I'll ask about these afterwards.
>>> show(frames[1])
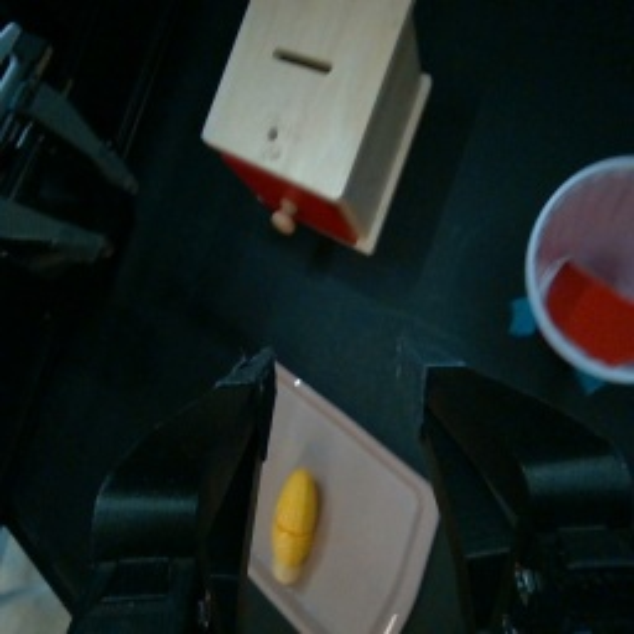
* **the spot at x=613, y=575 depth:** 65 mm
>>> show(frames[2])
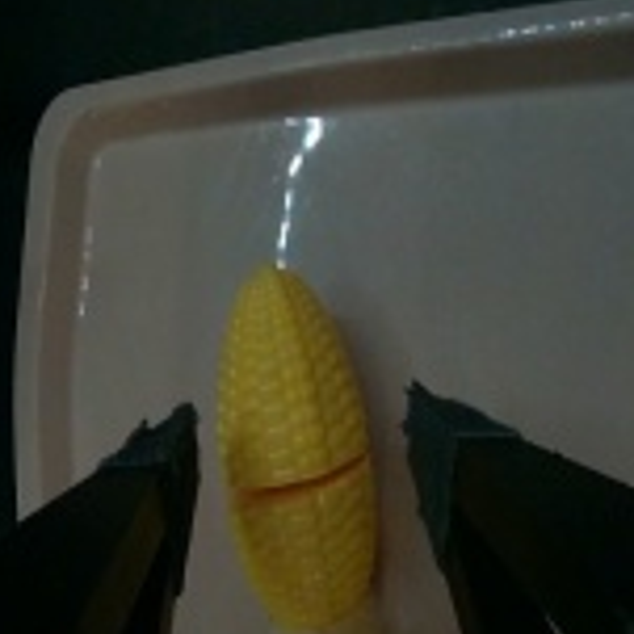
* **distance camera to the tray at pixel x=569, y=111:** 171 mm
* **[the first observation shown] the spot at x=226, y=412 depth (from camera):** 97 mm
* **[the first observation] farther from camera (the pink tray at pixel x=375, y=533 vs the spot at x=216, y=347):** The spot at x=216, y=347
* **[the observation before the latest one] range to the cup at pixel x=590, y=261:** 314 mm
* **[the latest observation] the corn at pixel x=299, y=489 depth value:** 154 mm
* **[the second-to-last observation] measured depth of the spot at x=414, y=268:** 375 mm
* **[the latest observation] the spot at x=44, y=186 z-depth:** 229 mm
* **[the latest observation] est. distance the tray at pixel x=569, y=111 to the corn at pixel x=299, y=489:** 98 mm
